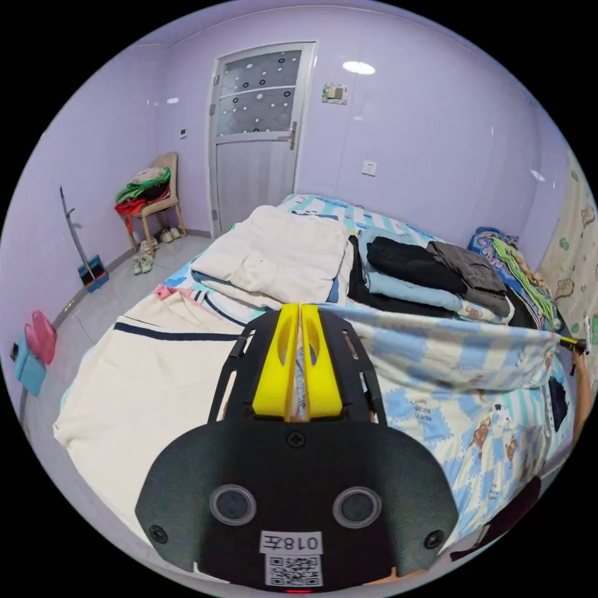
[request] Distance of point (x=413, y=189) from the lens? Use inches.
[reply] Point (x=413, y=189) sits about 49.4 in away.
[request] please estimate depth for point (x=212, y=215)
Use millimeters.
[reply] Maybe 2008 mm.
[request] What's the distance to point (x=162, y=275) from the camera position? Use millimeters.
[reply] Roughly 1606 mm.
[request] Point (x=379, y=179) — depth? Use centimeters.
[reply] It's about 131.6 cm away.
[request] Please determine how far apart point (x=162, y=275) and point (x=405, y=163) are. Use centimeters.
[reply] Estimated: 277.5 cm.
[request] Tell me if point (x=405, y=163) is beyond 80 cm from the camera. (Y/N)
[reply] Y
